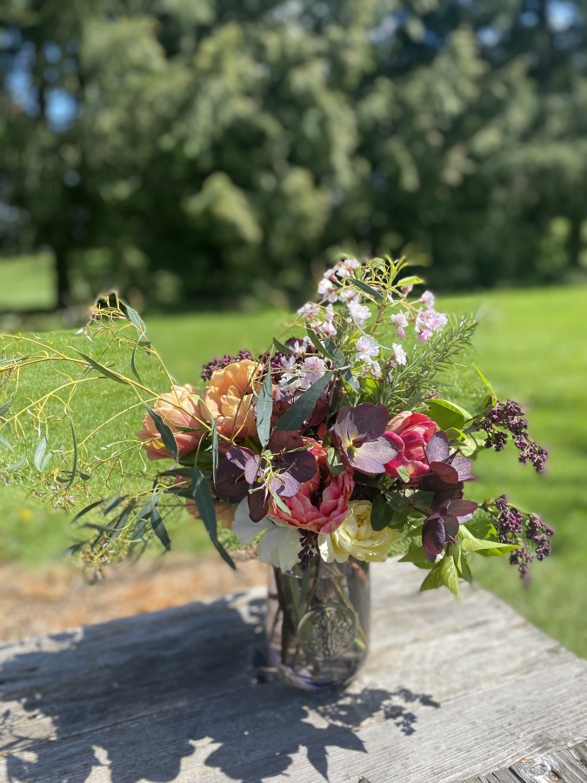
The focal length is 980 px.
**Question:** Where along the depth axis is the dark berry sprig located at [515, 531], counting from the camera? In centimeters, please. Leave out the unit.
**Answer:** 87.0

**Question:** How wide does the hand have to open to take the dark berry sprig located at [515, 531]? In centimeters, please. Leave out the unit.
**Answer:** 4.1

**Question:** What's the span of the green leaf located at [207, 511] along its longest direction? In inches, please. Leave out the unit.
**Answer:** 3.5

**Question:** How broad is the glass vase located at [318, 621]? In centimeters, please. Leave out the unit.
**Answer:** 10.0

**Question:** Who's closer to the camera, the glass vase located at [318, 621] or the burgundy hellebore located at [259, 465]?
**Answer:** burgundy hellebore

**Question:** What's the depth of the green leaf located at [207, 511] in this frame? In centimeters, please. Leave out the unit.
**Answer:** 79.4

